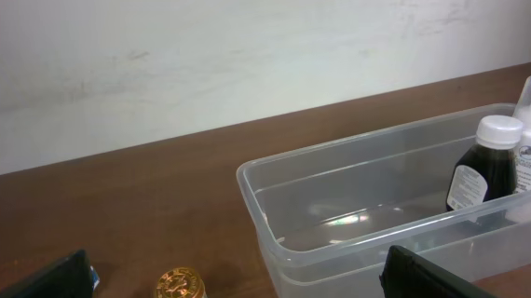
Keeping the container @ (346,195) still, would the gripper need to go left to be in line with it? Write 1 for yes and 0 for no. 0
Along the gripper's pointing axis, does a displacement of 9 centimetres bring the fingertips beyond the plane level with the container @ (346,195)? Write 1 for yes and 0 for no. 0
